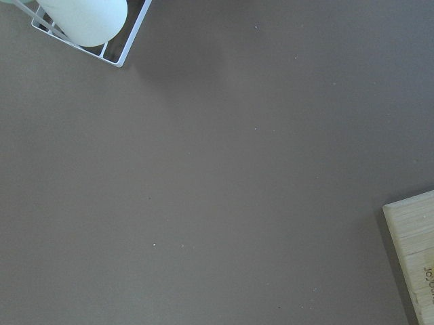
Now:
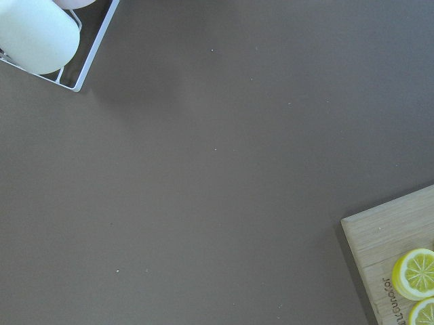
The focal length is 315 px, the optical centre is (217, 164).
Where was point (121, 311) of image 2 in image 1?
[156, 284]
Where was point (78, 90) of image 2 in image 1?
[121, 65]
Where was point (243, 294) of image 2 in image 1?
[278, 275]
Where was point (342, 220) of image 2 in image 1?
[385, 206]
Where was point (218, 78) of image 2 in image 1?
[261, 56]
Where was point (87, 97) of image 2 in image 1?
[130, 73]
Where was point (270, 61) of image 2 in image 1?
[316, 39]
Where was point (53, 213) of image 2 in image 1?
[94, 186]
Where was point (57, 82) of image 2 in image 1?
[100, 56]
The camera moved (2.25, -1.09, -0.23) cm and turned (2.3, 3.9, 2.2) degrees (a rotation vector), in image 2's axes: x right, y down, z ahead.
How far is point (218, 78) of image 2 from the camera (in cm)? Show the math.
Match in image 1: (261, 56)
Lens distortion: small
Without the rotation = (261, 56) rotated by (-2.3, -3.9, -2.2) degrees = (235, 69)
Disparity in x = 235 - 218 = 17 px
Pixels from centre = 235 - 217 = 18 px
Depth = (focal length · move right - pixels from centre · move ahead) / disparity = (315 · 2.25 - 18 · (-0.23)) / 17 = (708.75 - (-4.14)) / 17 = 712.89 / 17 = 41.9 cm
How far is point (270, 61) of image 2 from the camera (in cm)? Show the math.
Match in image 1: (316, 39)
Lens distortion: small
Without the rotation = (316, 39) rotated by (-2.3, -3.9, -2.2) degrees = (287, 52)
Disparity in x = 287 - 270 = 17 px
Pixels from centre = 287 - 217 = 70 px
Depth = (focal length · move right - pixels from centre · move ahead) / disparity = (315 · 2.25 - 70 · (-0.23)) / 17 = (708.75 - (-16.1)) / 17 = 724.85 / 17 = 42.6 cm
